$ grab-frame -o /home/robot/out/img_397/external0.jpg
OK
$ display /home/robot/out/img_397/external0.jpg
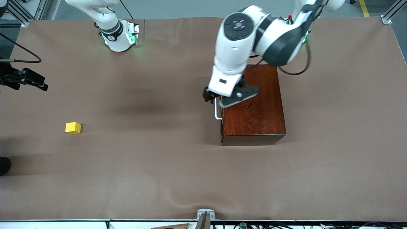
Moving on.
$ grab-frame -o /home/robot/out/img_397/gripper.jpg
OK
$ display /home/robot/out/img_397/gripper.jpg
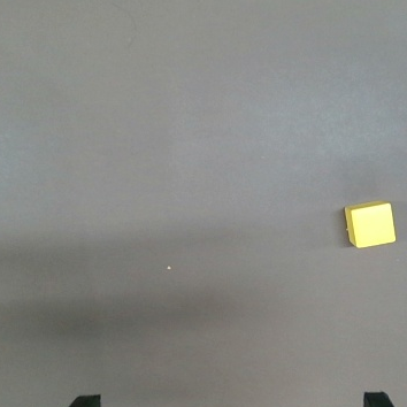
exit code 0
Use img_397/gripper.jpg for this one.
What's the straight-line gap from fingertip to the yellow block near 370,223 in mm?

421

